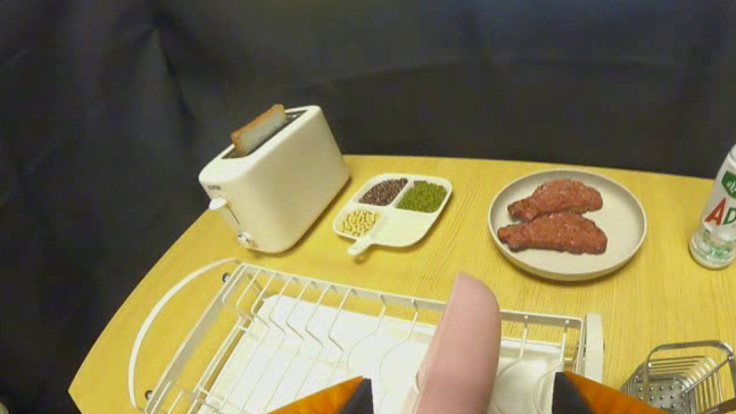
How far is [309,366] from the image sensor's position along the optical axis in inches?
14.19

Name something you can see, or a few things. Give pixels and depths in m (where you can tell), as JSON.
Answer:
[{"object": "beige plate", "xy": [605, 193], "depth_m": 0.431}, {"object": "white bottle", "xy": [732, 198], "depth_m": 0.229}, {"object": "cream toaster", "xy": [280, 181], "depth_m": 0.521}, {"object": "small wire basket", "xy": [684, 374]}, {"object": "white wire dish rack", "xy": [230, 346]}, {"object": "pink plate", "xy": [439, 413]}]

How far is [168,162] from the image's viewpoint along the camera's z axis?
3.171 feet

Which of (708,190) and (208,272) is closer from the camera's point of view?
(708,190)

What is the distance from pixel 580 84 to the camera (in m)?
0.47

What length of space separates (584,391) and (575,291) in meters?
0.27

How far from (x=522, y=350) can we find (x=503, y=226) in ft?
0.64

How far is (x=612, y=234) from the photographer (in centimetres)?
37.5

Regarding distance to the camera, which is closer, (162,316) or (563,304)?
(563,304)

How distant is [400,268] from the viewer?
0.45 meters

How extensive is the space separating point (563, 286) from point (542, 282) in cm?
2.5

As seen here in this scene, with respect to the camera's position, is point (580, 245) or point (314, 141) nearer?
point (580, 245)

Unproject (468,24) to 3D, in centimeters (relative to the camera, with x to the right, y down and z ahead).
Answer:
(13.6, -33.6, 51.1)

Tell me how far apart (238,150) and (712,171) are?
0.75 metres

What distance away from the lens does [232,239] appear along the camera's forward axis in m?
0.64

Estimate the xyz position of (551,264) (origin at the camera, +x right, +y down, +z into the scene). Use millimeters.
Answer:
(202, 73, 375)

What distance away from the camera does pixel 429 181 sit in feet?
1.91

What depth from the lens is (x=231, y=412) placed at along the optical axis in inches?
13.40
